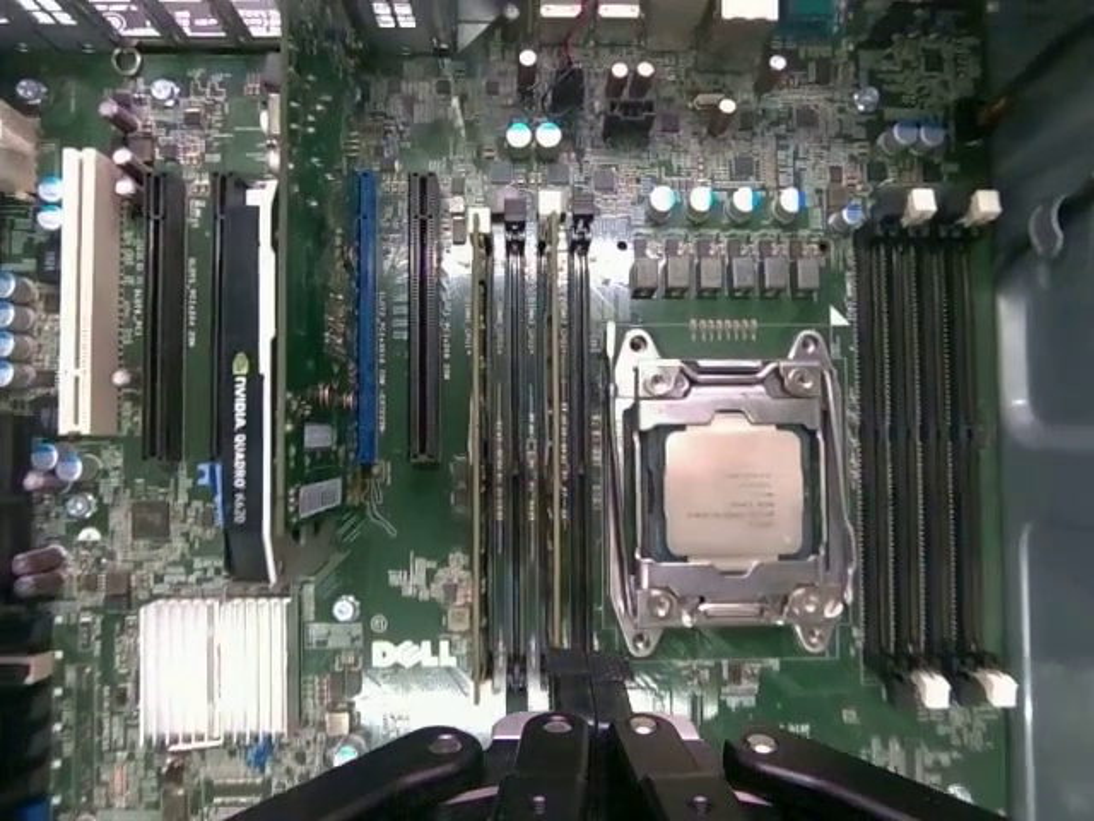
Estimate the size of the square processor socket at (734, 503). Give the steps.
Actual size ≈ 4.8 cm
Endpoints: (734, 416), (734, 570)
Size in the image = 570 - 416 = 154 px
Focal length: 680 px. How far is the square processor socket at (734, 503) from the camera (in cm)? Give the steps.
Depth = focal length × actual size / size in the image = 680 × 4.8 / 154 = 21.2 cm
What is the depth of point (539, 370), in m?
0.215
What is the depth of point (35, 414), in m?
0.206
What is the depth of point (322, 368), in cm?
16.9
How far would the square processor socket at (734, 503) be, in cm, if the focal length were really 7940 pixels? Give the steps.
Depth = focal length × actual size / size in the image = 7940 × 4.8 / 154 = 247.5 cm
